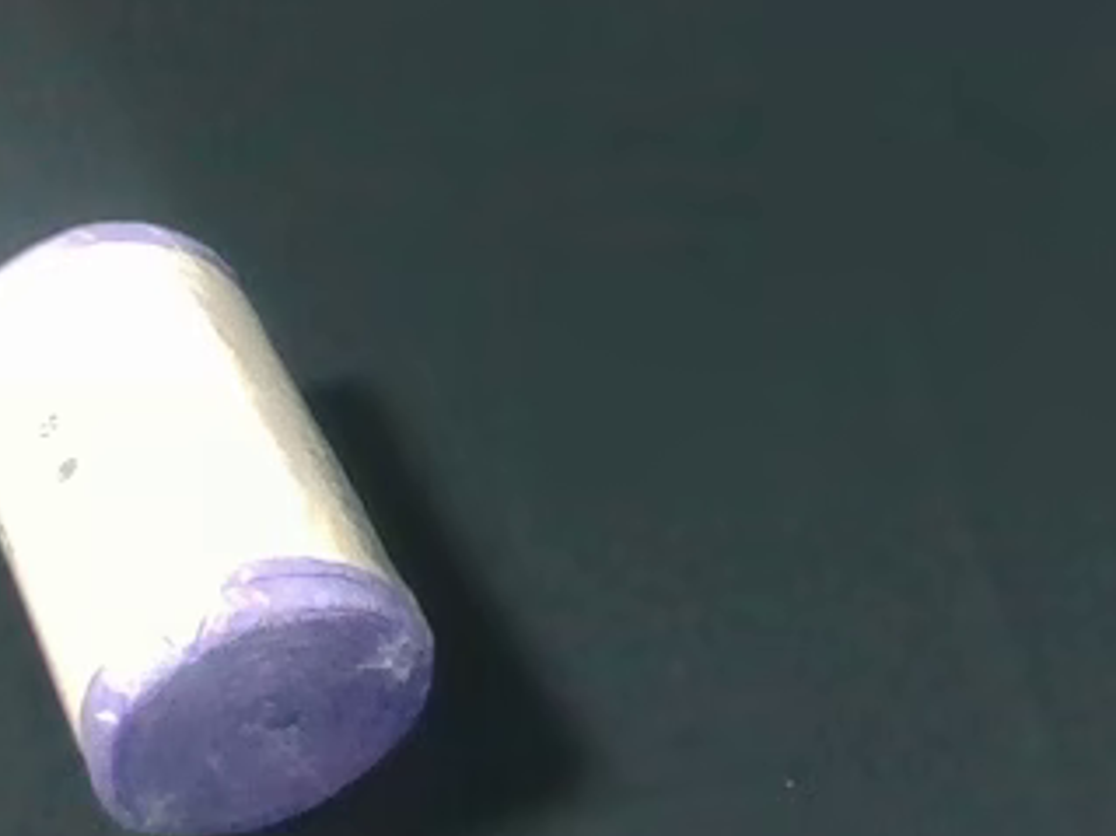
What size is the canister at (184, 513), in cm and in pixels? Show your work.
Real span ≈ 13.1 cm
Endpoints: (73, 228), (302, 814)
Span in the image = √((302 − 73)² + (814 − 228)²) = 629 px
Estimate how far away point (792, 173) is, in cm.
52.9
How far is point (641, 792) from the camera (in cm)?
41.9
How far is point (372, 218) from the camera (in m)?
0.53
